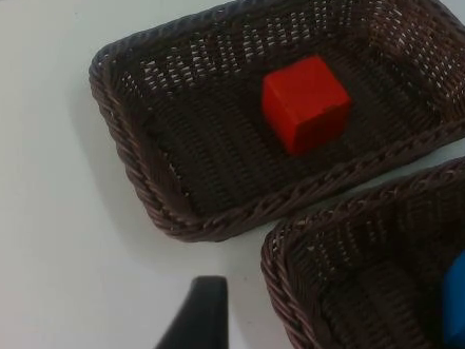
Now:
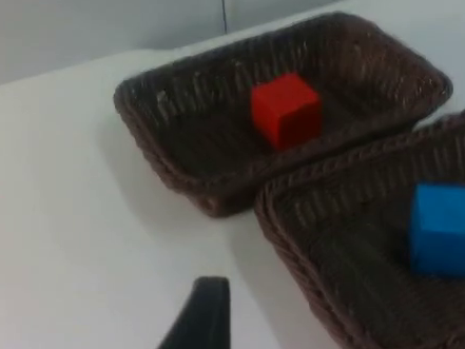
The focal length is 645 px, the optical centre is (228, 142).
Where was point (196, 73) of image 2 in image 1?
[195, 38]
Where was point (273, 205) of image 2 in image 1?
[285, 259]
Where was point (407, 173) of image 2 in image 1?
[448, 207]
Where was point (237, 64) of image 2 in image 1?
[247, 27]
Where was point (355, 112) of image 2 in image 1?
[387, 99]
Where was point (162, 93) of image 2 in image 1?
[152, 64]
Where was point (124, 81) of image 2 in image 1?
[104, 50]
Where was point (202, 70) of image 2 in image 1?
[203, 35]
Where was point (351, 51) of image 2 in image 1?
[389, 13]
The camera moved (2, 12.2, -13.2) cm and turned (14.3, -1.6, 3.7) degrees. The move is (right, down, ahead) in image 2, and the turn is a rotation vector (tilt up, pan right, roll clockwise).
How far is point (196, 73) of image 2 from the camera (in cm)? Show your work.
Same point in image 1: (195, 38)
Lens distortion: small
Without the rotation = (195, 38) rotated by (-14.3, 1.6, -3.7) degrees = (212, 202)
Shift in y = 202 - 73 = 129 px
Pixels from centre = 202 - 142 = 60 px
Depth = (focal length * move down - pixels from centre * move ahead) / shift = (645 * 12.2 - 60 * (-13.2)) / 129 = (7869 - (-792)) / 129 = 8661 / 129 = 67.1 cm
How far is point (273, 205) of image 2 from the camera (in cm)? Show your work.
Same point in image 1: (285, 259)
Lens distortion: small
Without the rotation = (285, 259) rotated by (-14.3, 1.6, -3.7) degrees = (322, 433)
Shift in y = 433 - 205 = 228 px
Pixels from centre = 433 - 142 = 291 px
Depth = (focal length * move down - pixels from centre * move ahead) / shift = (645 * 12.2 - 291 * (-13.2)) / 228 = (7869 - (-3841.2)) / 228 = 11710.2 / 228 = 51.4 cm
